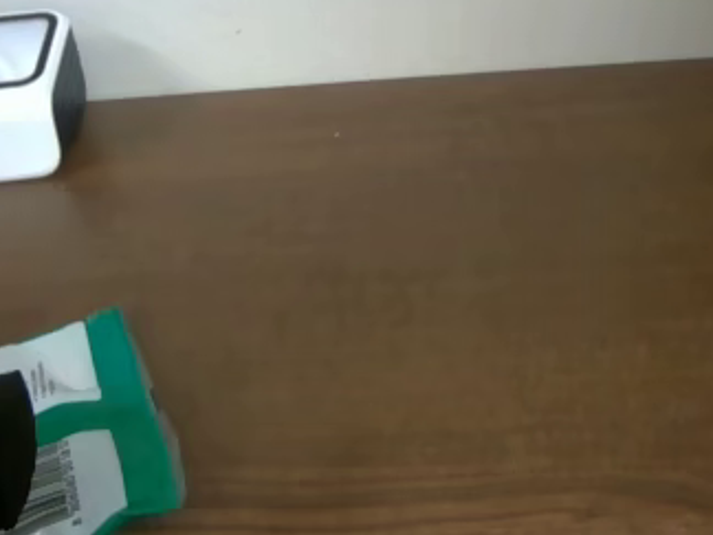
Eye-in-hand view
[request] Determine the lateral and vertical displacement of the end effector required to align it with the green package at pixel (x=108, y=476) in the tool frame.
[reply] 10 cm left, 15 cm down
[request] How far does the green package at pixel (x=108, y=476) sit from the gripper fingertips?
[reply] 22 cm
